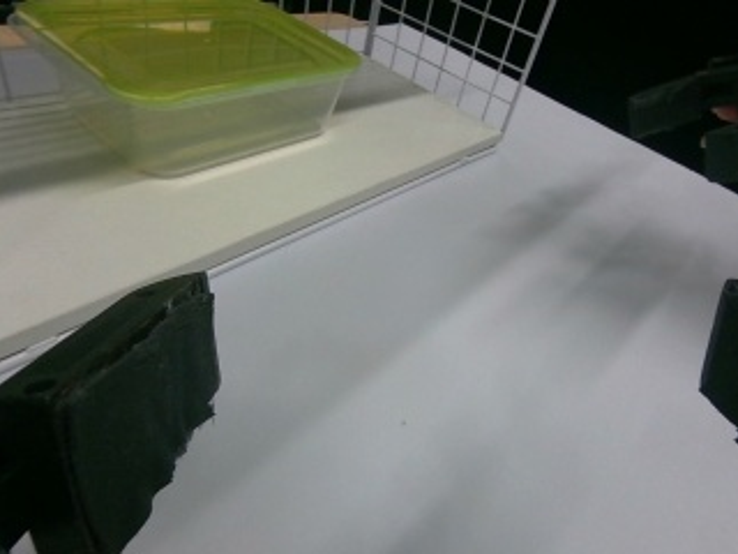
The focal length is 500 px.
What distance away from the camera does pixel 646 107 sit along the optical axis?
0.26 metres

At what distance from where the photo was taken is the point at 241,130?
271 mm

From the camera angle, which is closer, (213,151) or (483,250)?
(213,151)

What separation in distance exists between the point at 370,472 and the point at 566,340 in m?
0.13

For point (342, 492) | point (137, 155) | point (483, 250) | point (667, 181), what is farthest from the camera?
point (667, 181)

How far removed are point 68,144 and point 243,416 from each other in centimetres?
17.4

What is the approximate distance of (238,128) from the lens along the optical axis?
10.61 inches

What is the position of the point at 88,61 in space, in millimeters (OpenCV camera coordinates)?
(-118, -92, 223)

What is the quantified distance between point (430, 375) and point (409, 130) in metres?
0.21

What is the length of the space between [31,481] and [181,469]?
0.402 feet

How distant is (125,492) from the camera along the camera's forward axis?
6.4cm

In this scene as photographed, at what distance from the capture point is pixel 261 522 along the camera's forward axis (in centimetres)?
16.2

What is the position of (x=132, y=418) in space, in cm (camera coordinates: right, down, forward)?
(-3.0, 1.8, 6.6)

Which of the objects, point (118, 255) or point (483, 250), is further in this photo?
point (483, 250)

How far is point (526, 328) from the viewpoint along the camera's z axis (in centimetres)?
25.3

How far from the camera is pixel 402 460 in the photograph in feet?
0.61

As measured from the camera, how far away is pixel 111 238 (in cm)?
22.1

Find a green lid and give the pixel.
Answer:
[185, 70]
